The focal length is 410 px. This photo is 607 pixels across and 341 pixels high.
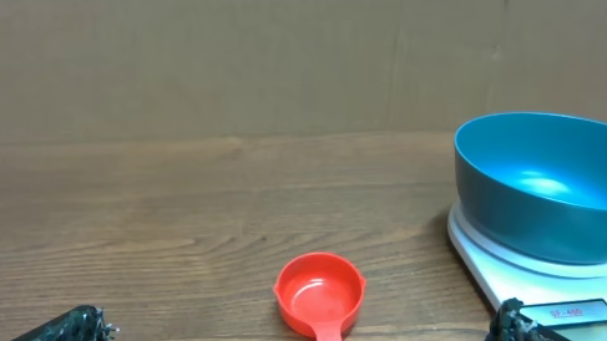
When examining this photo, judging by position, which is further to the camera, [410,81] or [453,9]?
[410,81]

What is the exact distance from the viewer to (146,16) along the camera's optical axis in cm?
52.8

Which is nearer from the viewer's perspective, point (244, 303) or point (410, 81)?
point (244, 303)

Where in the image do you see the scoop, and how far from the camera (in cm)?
(320,298), 31.3 cm

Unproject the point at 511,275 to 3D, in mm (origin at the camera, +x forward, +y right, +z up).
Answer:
(309, 161, -82)

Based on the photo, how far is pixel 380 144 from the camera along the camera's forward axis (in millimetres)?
579

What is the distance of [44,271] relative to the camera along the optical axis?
35.7 cm

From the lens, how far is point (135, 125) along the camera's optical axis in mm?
597

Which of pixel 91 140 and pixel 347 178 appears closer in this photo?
pixel 347 178

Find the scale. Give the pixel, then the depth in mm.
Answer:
(601, 312), 278 mm

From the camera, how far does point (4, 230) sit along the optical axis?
0.41 m

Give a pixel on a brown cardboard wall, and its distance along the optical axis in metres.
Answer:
(276, 47), 0.559 metres

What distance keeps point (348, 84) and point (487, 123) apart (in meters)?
0.24

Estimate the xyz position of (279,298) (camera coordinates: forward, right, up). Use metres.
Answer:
(0.287, -0.017, -0.092)

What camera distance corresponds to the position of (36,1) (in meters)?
0.51

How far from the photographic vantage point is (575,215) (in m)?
0.26

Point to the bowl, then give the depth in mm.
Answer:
[572,191], 378 mm

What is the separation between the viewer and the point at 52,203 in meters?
0.46

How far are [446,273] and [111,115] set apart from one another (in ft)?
1.64

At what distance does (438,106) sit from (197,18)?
364 mm

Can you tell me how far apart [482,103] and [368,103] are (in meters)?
0.18
